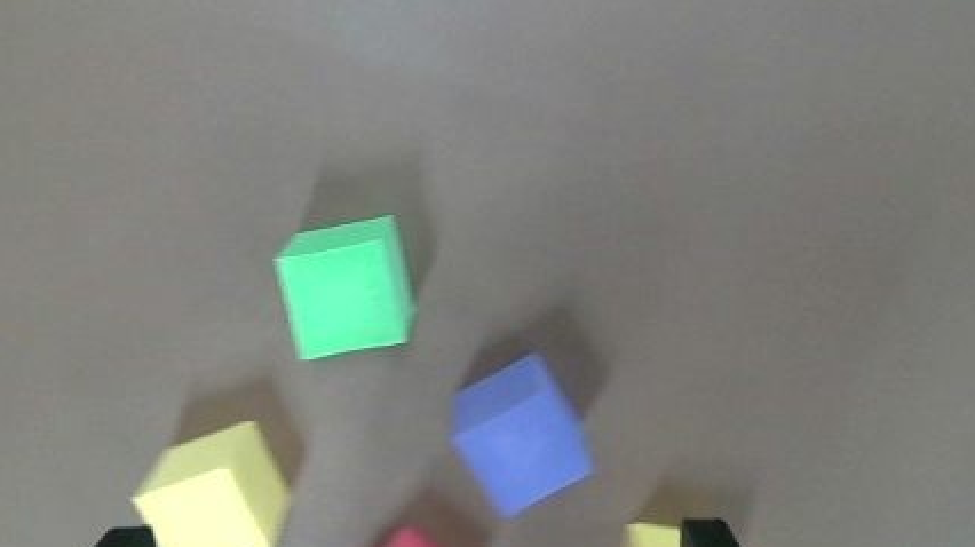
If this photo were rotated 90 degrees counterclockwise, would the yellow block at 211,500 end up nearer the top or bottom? bottom
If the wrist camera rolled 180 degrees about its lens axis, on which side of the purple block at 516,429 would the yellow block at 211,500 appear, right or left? right
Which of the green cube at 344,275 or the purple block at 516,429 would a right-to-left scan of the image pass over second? the green cube
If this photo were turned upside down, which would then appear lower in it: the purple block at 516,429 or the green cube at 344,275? the green cube
